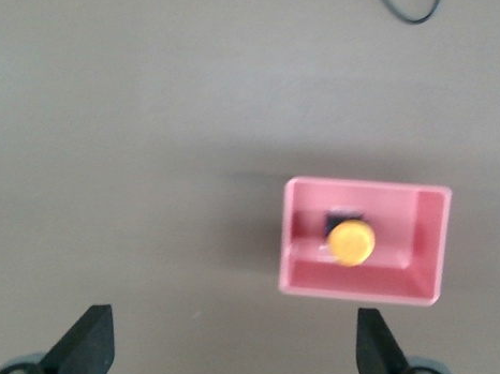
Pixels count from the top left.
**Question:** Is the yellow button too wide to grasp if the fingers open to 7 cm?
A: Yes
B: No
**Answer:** B

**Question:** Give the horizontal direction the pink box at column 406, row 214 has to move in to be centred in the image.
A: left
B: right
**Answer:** A

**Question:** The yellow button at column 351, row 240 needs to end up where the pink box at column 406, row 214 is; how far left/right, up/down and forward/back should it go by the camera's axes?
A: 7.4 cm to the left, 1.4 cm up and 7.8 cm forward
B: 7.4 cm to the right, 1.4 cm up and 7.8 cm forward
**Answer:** B

